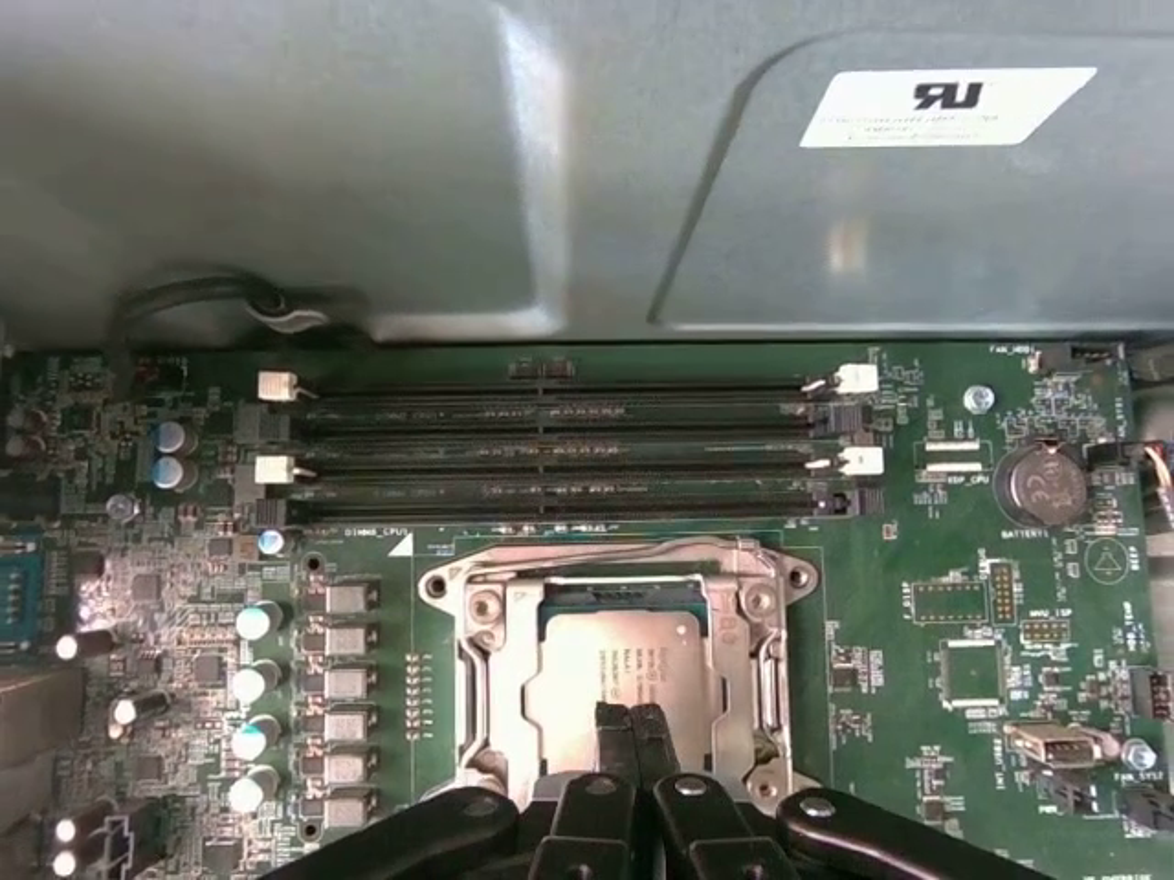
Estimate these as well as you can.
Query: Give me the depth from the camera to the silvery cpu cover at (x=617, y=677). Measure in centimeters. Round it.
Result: 18 cm
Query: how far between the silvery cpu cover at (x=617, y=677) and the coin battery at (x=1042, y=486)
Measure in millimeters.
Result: 122 mm
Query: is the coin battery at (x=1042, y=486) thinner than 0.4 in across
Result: no
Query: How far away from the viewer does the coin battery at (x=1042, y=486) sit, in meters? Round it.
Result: 0.19 m
